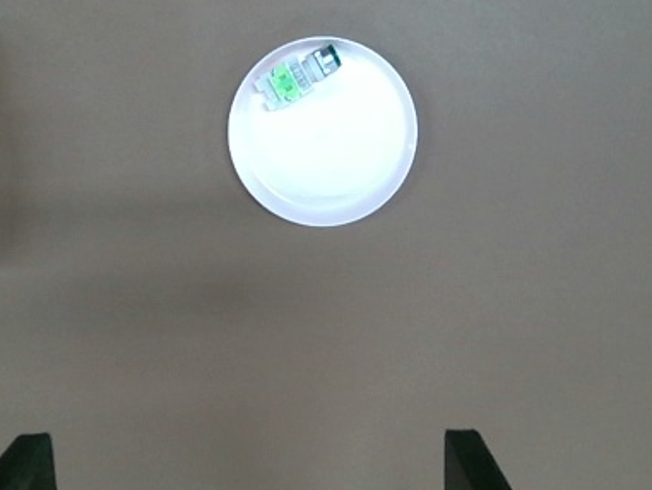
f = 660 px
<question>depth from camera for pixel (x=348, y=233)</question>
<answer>68.5 cm.</answer>
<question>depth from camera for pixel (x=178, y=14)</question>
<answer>63.3 cm.</answer>
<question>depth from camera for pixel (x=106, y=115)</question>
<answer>65.4 cm.</answer>
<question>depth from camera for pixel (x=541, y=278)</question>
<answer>69.7 cm.</answer>
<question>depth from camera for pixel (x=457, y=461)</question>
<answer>14.1 cm.</answer>
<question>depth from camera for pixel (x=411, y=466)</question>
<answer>74.5 cm.</answer>
